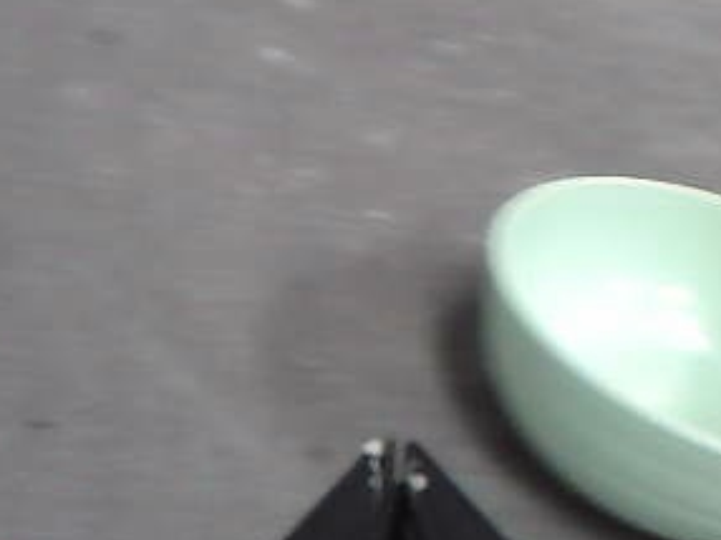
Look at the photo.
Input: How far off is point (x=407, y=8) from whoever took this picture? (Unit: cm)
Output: 61.7 cm
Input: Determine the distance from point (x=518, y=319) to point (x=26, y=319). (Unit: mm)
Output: 141 mm
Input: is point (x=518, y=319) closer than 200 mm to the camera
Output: No
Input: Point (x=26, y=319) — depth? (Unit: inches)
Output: 13.0 in
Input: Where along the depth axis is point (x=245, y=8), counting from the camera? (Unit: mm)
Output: 563 mm
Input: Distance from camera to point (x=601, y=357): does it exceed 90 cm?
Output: No
